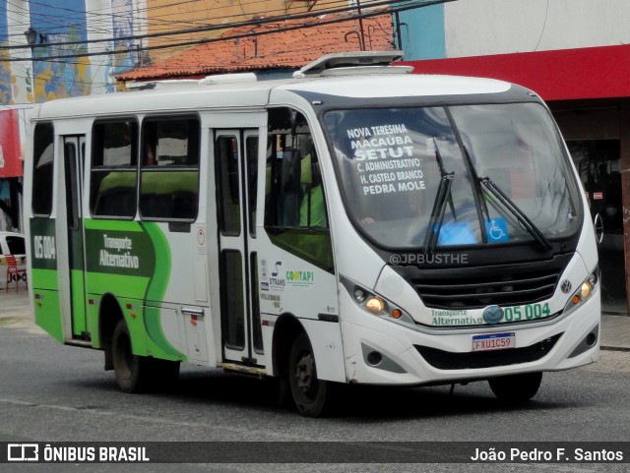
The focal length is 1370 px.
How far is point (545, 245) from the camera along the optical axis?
10.7 meters

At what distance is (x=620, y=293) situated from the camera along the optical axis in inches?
802

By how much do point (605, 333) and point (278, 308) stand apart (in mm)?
8296

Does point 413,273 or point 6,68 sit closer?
point 413,273

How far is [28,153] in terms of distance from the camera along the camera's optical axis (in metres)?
15.8

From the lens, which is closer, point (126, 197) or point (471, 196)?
point (471, 196)

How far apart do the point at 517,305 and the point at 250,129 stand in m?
2.87

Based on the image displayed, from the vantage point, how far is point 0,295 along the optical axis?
111 feet

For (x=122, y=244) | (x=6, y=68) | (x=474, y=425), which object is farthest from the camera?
(x=6, y=68)

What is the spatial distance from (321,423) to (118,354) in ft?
13.9

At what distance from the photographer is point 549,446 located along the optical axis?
906 centimetres

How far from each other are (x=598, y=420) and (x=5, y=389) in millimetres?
7237

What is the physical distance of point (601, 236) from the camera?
67.5 ft

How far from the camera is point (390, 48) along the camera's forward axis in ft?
89.0

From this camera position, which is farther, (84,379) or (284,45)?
(284,45)

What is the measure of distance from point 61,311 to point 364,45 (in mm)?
13549

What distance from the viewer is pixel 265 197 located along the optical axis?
1149 centimetres

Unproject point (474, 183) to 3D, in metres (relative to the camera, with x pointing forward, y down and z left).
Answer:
(10.77, -0.42, -1.26)

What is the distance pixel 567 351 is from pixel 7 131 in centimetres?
2973

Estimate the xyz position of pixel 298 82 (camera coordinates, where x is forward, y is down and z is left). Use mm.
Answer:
(11508, -1299, 137)

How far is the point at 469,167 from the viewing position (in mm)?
10820

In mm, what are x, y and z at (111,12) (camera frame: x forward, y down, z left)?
(37531, -6152, 5572)

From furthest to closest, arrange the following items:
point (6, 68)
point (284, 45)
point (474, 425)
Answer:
point (6, 68), point (284, 45), point (474, 425)
